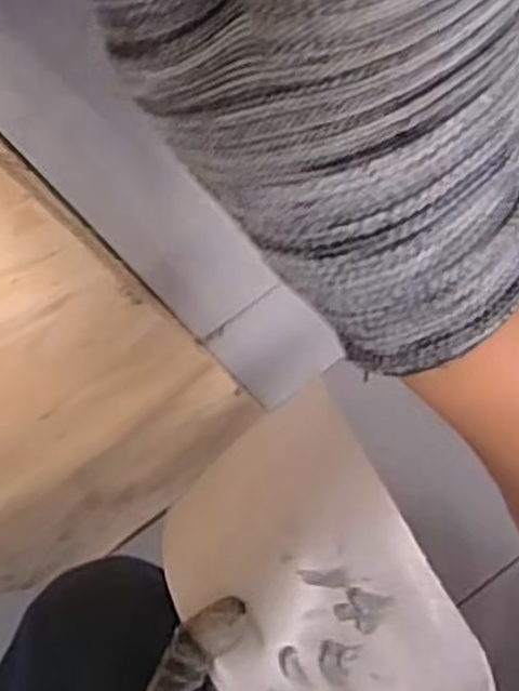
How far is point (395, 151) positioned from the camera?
12.8 centimetres

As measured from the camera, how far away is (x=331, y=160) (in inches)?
5.00

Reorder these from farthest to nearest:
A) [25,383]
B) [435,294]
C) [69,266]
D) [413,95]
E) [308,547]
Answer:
[308,547] → [25,383] → [69,266] → [435,294] → [413,95]

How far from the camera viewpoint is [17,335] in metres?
0.282

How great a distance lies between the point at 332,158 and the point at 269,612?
1.130 feet

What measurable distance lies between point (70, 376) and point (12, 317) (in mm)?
86

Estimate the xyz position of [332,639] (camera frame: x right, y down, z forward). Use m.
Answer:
(0.037, 0.149, 0.435)

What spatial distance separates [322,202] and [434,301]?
0.034m

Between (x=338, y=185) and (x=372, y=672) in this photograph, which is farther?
(x=372, y=672)

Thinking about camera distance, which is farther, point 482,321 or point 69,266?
point 69,266

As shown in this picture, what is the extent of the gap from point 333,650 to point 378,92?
0.370m

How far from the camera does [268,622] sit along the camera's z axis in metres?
0.431

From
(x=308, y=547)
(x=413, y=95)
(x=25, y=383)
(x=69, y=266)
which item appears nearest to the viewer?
(x=413, y=95)

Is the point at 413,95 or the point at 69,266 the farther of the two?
the point at 69,266

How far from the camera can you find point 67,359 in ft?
1.085

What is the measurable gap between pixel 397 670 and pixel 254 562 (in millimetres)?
92

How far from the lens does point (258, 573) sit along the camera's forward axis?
0.433 m

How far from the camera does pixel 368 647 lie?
43.7 centimetres

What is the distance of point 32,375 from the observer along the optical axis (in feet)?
1.055

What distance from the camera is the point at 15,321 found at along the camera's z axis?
0.271 m

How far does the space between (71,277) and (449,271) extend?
15.0cm

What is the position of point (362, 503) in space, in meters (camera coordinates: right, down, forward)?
(0.052, 0.079, 0.428)

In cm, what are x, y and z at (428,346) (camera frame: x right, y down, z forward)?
(3.3, 0.0, 16.5)
